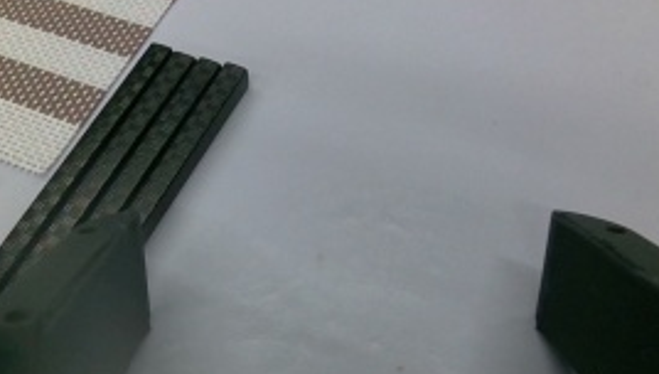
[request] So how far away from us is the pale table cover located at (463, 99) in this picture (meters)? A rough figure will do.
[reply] Estimated at 0.13 m.
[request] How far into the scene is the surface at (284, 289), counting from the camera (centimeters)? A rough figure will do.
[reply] Somewhere near 10 cm.
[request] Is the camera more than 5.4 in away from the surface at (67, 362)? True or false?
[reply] False
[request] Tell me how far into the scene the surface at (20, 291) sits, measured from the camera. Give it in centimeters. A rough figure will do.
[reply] The surface at (20, 291) sits about 6 cm away.
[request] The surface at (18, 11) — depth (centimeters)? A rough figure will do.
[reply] The camera is 14 cm from the surface at (18, 11).
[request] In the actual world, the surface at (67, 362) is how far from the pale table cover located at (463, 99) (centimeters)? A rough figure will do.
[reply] 10 cm
